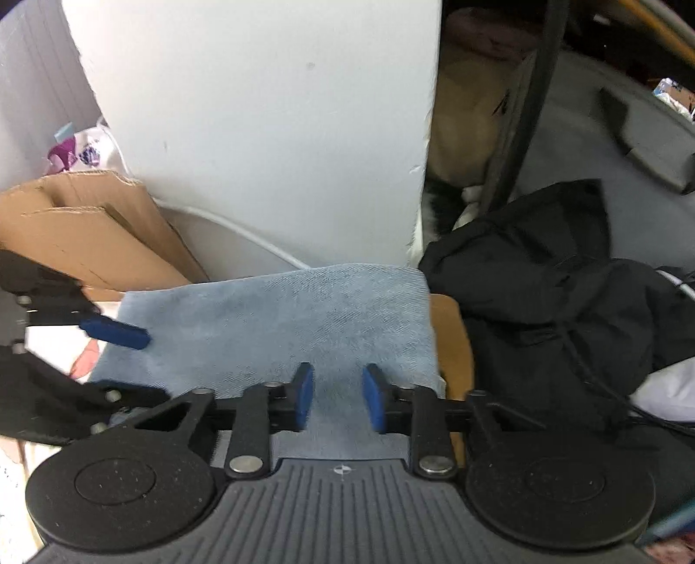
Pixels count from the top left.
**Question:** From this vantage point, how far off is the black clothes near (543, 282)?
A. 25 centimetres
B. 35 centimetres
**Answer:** A.

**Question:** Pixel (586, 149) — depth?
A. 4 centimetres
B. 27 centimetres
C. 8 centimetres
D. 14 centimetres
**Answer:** B.

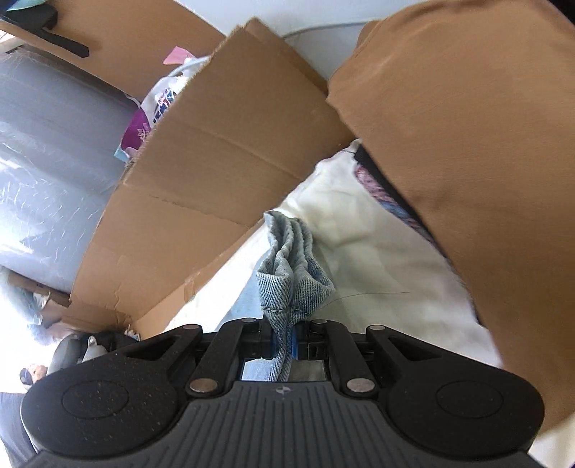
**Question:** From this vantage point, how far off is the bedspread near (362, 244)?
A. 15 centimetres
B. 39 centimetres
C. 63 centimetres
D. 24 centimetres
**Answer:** D.

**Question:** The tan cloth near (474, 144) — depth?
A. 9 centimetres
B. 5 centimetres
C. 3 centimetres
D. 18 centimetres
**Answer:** A.

